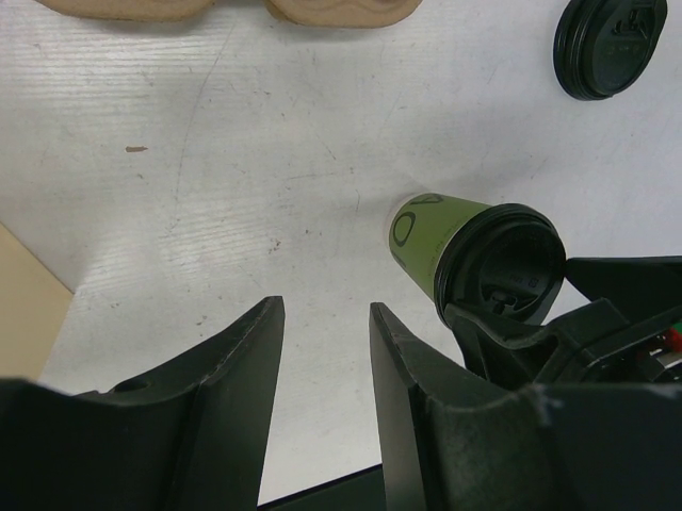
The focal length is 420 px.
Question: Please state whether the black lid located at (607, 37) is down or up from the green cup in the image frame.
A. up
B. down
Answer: A

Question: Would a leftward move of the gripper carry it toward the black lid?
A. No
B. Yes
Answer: A

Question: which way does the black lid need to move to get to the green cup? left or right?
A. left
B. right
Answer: A

